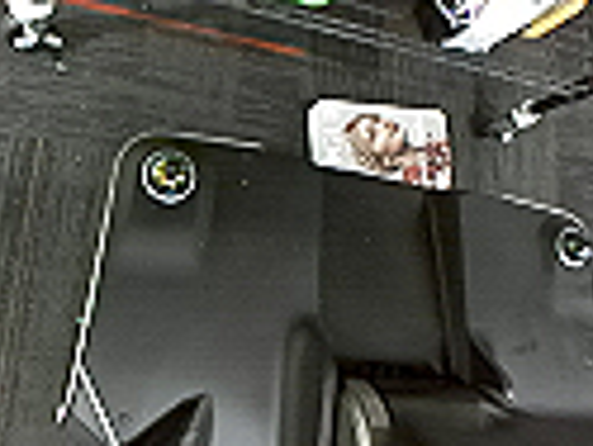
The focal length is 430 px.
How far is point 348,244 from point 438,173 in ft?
1.299

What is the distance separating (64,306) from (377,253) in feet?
1.562

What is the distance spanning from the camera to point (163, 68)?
73.0 centimetres

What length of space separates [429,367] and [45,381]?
54.8 cm

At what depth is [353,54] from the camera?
866 mm

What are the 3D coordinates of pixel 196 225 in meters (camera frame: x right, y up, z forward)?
(-0.103, -0.003, 0.434)

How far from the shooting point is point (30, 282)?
24.24 inches

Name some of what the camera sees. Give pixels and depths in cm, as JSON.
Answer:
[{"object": "printed card", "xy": [381, 144], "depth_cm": 80.7}, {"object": "shelf castor", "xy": [509, 116], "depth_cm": 88.8}]

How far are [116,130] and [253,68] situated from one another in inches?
10.79

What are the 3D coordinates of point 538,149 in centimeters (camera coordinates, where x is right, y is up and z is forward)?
(54.6, 16.6, 100.7)

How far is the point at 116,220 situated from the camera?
40.6 centimetres

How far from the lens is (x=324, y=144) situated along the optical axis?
768 millimetres

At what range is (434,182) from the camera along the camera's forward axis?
0.839 meters

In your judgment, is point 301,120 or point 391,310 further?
point 301,120

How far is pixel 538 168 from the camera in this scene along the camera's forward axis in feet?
3.282

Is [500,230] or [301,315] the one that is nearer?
[301,315]

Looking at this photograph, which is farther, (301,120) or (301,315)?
(301,120)

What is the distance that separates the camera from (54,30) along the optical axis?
25.11 inches
